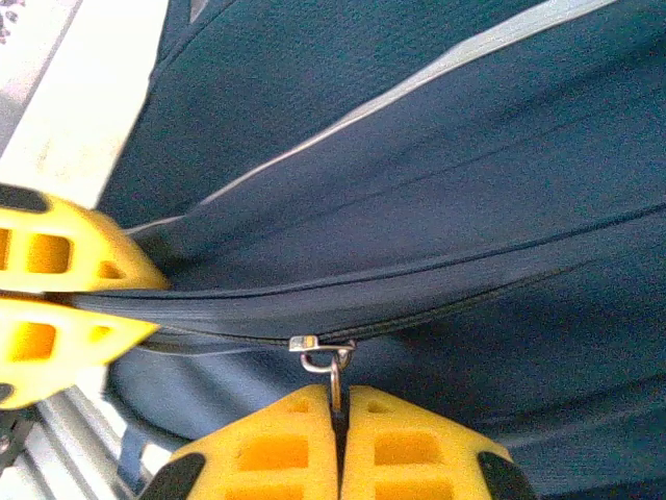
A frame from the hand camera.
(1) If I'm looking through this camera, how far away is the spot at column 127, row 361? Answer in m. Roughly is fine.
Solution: 0.13 metres
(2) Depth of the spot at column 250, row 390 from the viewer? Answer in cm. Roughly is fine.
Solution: 11 centimetres
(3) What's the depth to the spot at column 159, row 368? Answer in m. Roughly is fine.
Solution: 0.13 metres
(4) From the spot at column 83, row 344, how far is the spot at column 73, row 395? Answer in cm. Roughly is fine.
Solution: 28 centimetres
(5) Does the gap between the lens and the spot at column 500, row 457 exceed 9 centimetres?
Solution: no
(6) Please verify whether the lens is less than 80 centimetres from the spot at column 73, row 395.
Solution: yes
